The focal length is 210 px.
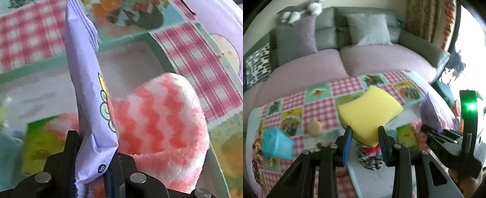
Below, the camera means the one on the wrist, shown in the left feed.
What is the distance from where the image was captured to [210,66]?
225mm

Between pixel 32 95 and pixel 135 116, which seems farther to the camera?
pixel 32 95

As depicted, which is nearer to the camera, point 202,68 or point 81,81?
point 81,81

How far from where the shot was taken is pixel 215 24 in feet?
0.829

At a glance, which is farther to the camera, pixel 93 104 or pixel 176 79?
pixel 176 79

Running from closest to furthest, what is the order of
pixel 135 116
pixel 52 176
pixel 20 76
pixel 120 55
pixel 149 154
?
pixel 52 176 → pixel 149 154 → pixel 135 116 → pixel 20 76 → pixel 120 55

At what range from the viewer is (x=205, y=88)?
21.4 cm

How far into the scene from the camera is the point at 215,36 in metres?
0.243

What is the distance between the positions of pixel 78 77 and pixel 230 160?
17.6 centimetres

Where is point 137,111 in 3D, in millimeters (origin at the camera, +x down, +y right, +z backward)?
(8, 10, -132)

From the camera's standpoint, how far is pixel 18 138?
6.55 inches

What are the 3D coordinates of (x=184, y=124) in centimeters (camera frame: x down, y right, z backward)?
(1.4, 3.6, -11.6)

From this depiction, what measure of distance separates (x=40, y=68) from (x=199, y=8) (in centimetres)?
22.6

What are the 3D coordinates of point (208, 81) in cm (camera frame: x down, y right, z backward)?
(-1.7, 9.5, -21.7)

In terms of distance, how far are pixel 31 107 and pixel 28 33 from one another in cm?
10.9

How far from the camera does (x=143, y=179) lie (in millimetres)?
82

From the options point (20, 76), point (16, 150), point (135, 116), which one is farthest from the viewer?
point (20, 76)

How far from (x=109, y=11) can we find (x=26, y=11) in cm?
12.2

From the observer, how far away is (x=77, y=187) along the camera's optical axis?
0.082 meters

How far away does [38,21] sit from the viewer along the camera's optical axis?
25.4cm

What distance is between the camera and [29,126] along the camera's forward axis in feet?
0.556

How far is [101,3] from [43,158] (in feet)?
0.704

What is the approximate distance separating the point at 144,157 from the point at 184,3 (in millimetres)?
239
